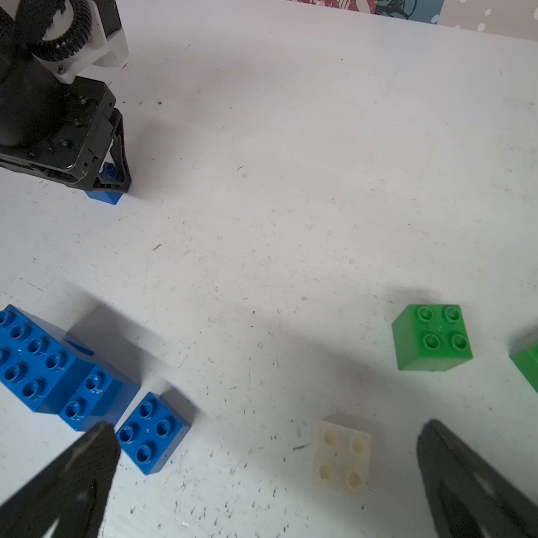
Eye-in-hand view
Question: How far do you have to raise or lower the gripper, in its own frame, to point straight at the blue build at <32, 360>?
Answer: 3.9 centimetres down

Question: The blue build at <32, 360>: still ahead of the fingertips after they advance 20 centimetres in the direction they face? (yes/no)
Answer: no

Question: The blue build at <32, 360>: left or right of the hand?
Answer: left

